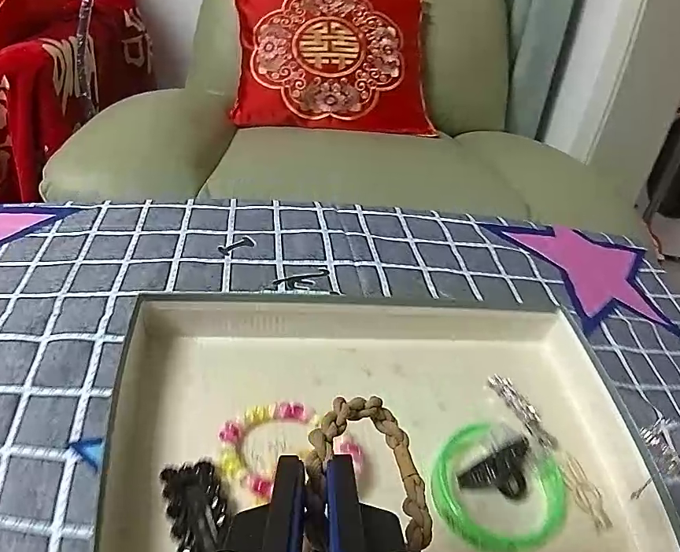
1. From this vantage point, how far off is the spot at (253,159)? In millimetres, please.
The depth is 776 mm.
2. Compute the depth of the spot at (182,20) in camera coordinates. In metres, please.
That's 1.364 m.
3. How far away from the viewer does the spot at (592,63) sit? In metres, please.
Roughly 1.069 m.
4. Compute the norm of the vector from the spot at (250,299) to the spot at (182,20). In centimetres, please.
~144.8 cm
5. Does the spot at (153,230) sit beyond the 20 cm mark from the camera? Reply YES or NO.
YES
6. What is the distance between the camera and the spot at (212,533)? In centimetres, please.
Around 18.5 cm.
